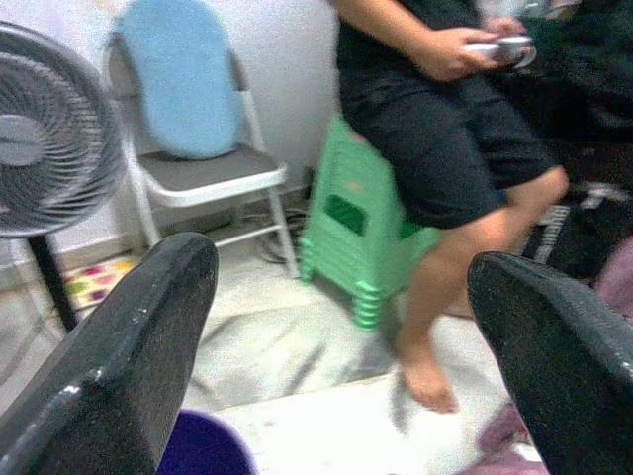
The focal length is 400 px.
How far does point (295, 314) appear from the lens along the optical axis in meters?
1.18

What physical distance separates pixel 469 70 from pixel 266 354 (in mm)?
813

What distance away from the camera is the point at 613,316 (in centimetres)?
6.6

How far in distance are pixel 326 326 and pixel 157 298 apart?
110.9 cm

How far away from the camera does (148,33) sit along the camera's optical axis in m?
1.04

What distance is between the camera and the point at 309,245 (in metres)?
1.22

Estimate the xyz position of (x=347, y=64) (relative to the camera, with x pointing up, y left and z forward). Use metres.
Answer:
(0.385, -0.067, 0.891)

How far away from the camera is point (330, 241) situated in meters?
1.15

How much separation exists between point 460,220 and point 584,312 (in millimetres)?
767

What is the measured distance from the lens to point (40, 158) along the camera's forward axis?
51.4 cm

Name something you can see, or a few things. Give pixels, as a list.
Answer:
- bucket (204, 445)

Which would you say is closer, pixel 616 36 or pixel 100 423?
pixel 100 423

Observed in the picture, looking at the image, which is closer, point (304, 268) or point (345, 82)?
point (345, 82)

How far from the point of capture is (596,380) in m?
0.06

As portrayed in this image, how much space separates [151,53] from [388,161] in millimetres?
688

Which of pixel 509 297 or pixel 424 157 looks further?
pixel 424 157

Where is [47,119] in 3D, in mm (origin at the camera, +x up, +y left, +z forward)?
(152, 345, 513)

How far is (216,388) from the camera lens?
0.95 metres
